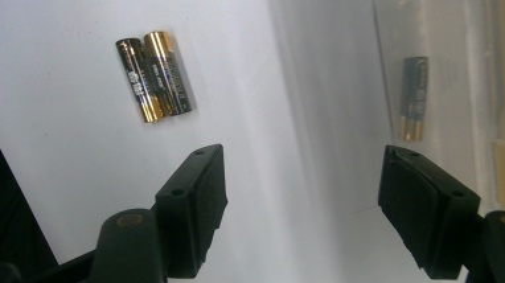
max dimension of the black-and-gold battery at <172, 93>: 5cm
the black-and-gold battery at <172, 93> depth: 17cm
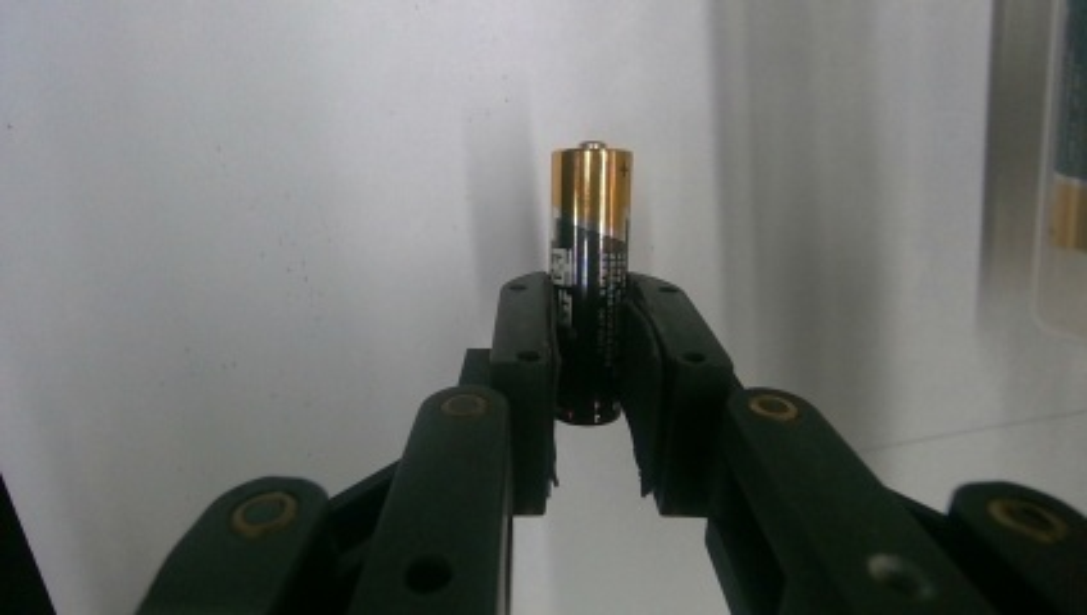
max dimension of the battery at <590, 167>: 5cm
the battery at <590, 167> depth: 9cm
